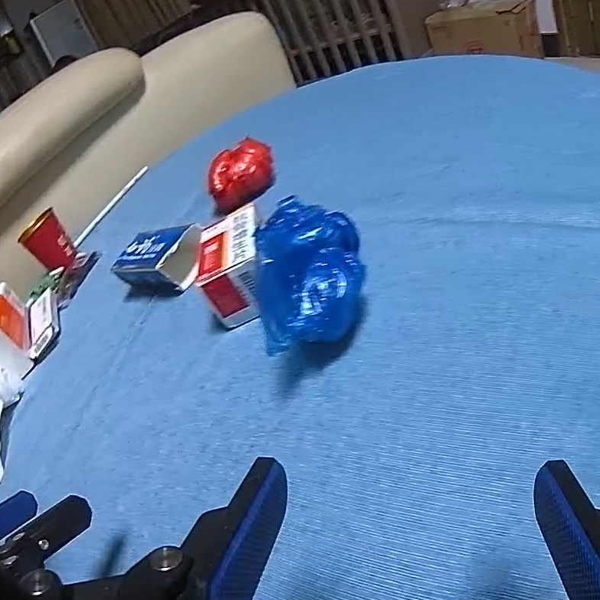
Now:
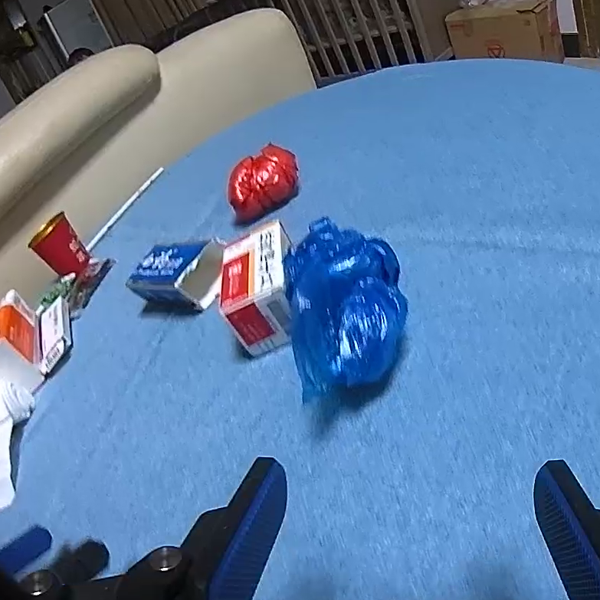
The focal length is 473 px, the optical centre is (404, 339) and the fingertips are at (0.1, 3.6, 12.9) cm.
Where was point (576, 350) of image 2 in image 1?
[524, 309]
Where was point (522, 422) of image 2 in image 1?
[472, 374]
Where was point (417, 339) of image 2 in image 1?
[377, 304]
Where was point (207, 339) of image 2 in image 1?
[187, 316]
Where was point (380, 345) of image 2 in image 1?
[338, 303]
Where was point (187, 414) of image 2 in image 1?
[166, 384]
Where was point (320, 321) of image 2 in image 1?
[284, 284]
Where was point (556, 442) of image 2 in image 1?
[504, 390]
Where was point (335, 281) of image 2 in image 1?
[299, 249]
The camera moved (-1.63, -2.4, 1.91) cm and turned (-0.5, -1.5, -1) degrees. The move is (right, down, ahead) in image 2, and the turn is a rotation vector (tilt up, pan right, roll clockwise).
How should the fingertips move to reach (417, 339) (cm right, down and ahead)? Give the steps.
Match in image 1: (377, 304)
Lens distortion: small
Without the rotation = (377, 304) rotated by (0.5, 1.5, 1) degrees = (390, 300)
Disparity in y = 300 − 339 = -39 px
Pixels from centre = 300 − 339 = -39 px
Depth = (focal length × move down − pixels from centre × move ahead) / disparity = (473 × (-2.4) − (-39) × 1.91) / (-39) = (-1135.2 − (-74.49)) / (-39) = -1060.71 / (-39) = 27.2 cm
Right of the camera = (x − centre x) × depth / focal length = (417 − 404) × 27.2 / 473 = 0.7 cm
Down from the camera = (y − centre y) × depth / focal length = (339 − 339) × 27.2 / 473 = 0.0 cm
From the fingertips = (right, down, depth) − fingertips = (0.7, 0.0, 27.2) − (0.1, 3.6, 12.9) = (0.6, -3.6, 14.3) cm
Between the fingers? no
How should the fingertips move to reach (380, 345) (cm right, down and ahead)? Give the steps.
Match in image 1: (338, 303)
Lens distortion: small
Without the rotation = (338, 303) rotated by (0.5, 1.5, 1) degrees = (351, 298)
Disparity in y = 298 − 345 = -47 px
Pixels from centre = 298 − 339 = -41 px
Depth = (focal length × move down − pixels from centre × move ahead) / disparity = (473 × (-2.4) − (-41) × 1.91) / (-47) = (-1135.2 − (-78.31)) / (-47) = -1056.89 / (-47) = 22.5 cm
Right of the camera = (x − centre x) × depth / focal length = (380 − 404) × 22.5 / 473 = -1.1 cm
Down from the camera = (y − centre y) × depth / focal length = (345 − 339) × 22.5 / 473 = 0.3 cm
From the fingertips = (right, down, depth) − fingertips = (-1.1, 0.3, 22.5) − (0.1, 3.6, 12.9) = (-1.2, -3.3, 9.6) cm
Between the fingers? no
